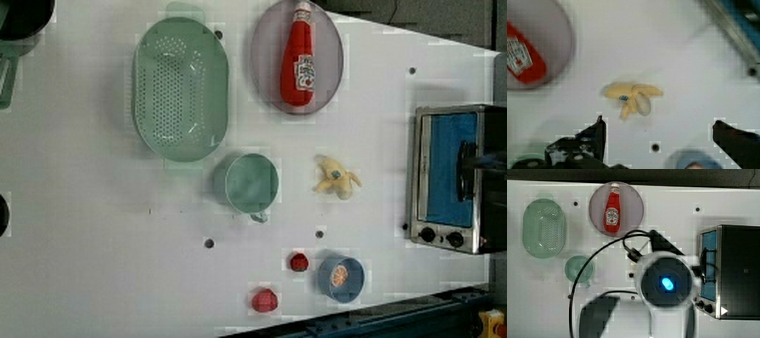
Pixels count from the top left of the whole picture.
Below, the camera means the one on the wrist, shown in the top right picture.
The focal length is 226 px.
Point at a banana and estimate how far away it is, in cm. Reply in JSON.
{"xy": [633, 96], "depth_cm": 49.4}
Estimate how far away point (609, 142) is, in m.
0.501
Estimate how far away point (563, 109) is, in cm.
50.0
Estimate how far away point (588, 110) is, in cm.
50.4
